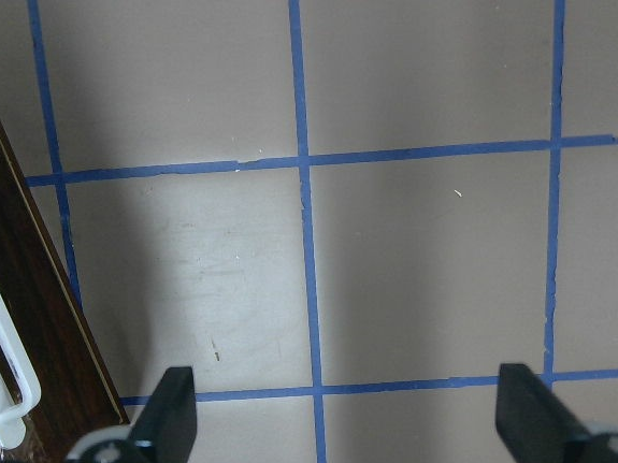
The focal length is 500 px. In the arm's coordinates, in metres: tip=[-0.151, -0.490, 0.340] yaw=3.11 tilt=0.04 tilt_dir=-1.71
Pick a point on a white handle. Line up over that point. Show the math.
White handle: at (2, 414)
Going straight down, the gripper lands at: (327, 238)
Error right in the picture ~ -0.232 m
Error up in the picture ~ -0.098 m
Picture right, in the arm's axes = (cos(yaw), sin(yaw)) = (cos(3.11), sin(3.11)) = (-1.000, 0.032)
Picture up, in the arm's axes = (-sin(yaw), cos(yaw)) = (-0.032, -1.000)
Move = error right * picture right + error up * picture up = -0.232 * (-1.000, 0.032) + (-0.098) * (-0.032, -1.000) = (0.235, 0.091) m
Target = tip + move = (-0.151, -0.490) + (0.235, 0.091) = (0.084, -0.399) m
Distance to move = sqrt(0.235**2 + 0.091**2) = 0.252 m
Lined up before moving (within 0.02 m)? 0.252 >= 0.02, so no
